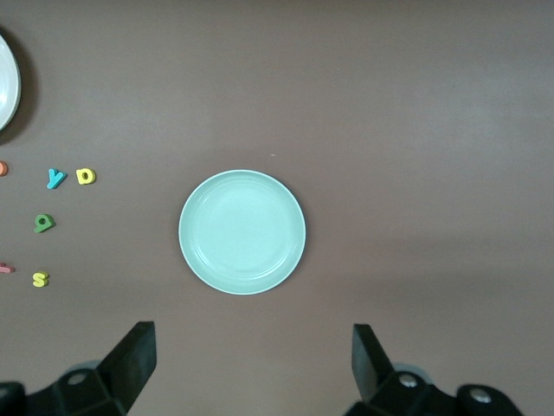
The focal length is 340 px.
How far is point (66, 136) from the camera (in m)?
0.535
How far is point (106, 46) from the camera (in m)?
0.515
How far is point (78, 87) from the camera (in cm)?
52.5
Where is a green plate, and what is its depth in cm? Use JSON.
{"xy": [243, 230], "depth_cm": 54.2}
